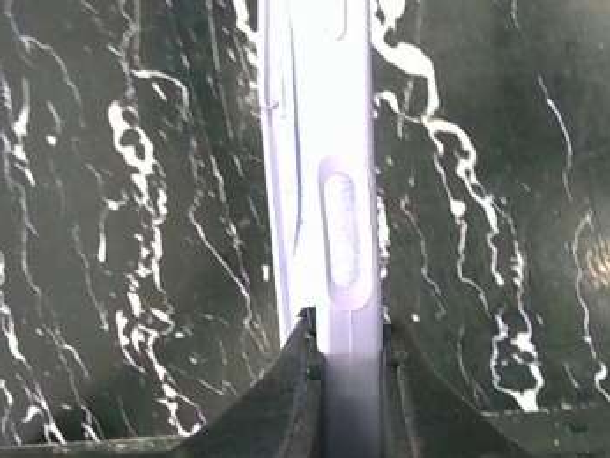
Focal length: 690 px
Query: Depth estimate for point (441, 178), please.
Result: 12.4 inches
Query: In three-dimensional space, how far apart are point (408, 286) and point (119, 0)?
Result: 8.6 inches
Query: What distance is point (119, 0) from the camera at?
Result: 15.2 inches
Query: What is the distance between point (353, 406) and point (69, 13), measured point to point?
Result: 14.1 inches
Query: How far away from the viewer does point (66, 303) sit?
Result: 18.0 inches
